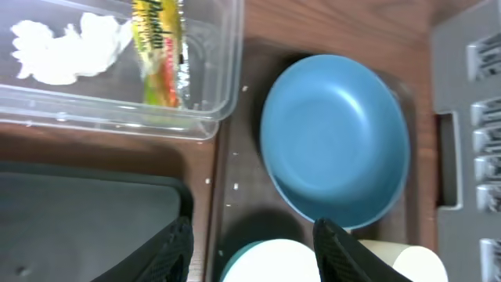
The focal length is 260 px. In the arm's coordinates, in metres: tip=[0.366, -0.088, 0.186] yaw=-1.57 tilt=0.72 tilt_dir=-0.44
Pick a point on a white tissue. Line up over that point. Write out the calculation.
White tissue: at (58, 59)
Where the gripper would land: (190, 203)
Error right in the picture: about -0.124 m
Error up in the picture: about 0.127 m
Picture right, in the arm's axes = (cos(yaw), sin(yaw)) = (cos(-1.57), sin(-1.57)) = (0.001, -1.000)
Picture up, in the arm's axes = (-sin(yaw), cos(yaw)) = (1.000, 0.001)
Move = error right * picture right + error up * picture up = -0.124 * (0.001, -1.000) + 0.127 * (1.000, 0.001) = (0.127, 0.124) m
Target = tip + move = (0.366, -0.088) + (0.127, 0.124) = (0.493, 0.036) m
Length of the move = sqrt(0.127^2 + 0.124^2) = 0.177 m
Lined up to begin with (within 0.02 m)? 0.177 >= 0.02, so no
